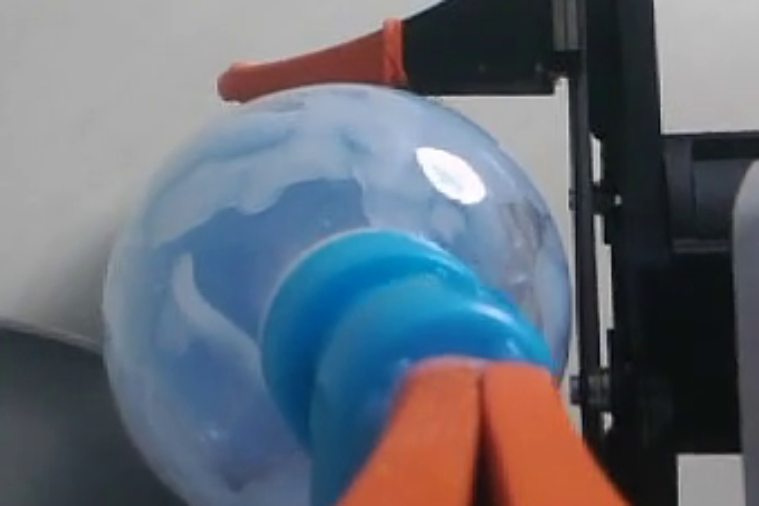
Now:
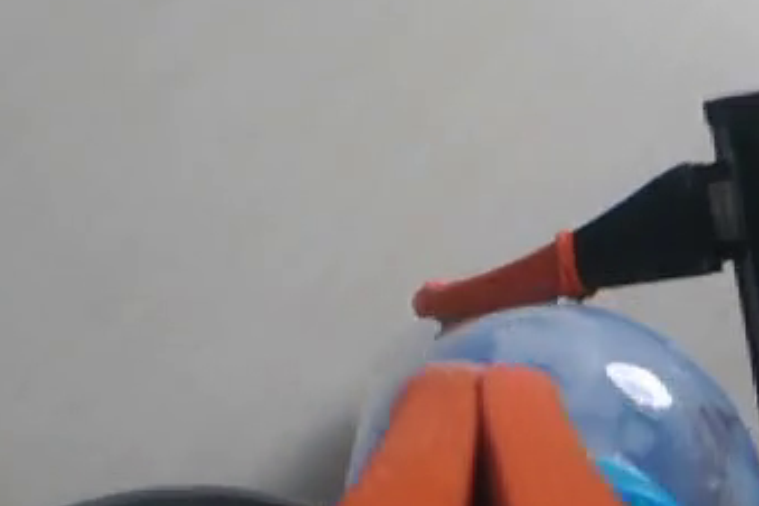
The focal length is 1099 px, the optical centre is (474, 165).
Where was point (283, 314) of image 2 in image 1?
[50, 117]
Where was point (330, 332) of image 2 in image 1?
[107, 142]
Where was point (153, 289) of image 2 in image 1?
out of view
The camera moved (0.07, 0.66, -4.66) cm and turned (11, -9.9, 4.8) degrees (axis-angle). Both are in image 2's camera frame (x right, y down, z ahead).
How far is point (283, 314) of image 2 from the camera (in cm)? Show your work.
Same point in image 1: (50, 117)
Lens distortion: small
Without the rotation = (50, 117) rotated by (-11, 9.9, -4.8) degrees = (259, 353)
Parallax in y = 353 − 314 = 39 px
Pixels from centre = 353 − 165 = 188 px
Depth = (focal length × move down − pixels from centre × move ahead) ÷ parallax = (1099 × 0.66 − 188 × (-4.66)) ÷ 39 = (725.34 − (-876.08)) ÷ 39 = 1601.42 ÷ 39 = 41.1 cm
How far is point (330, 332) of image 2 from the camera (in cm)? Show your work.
Same point in image 1: (107, 142)
Lens distortion: small
Without the rotation = (107, 142) rotated by (-11, 9.9, -4.8) degrees = (313, 374)
Parallax in y = 374 − 332 = 42 px
Pixels from centre = 374 − 165 = 209 px
Depth = (focal length × move down − pixels from centre × move ahead) ÷ parallax = (1099 × 0.66 − 209 × (-4.66)) ÷ 42 = (725.34 − (-973.94)) ÷ 42 = 1699.28 ÷ 42 = 40.5 cm
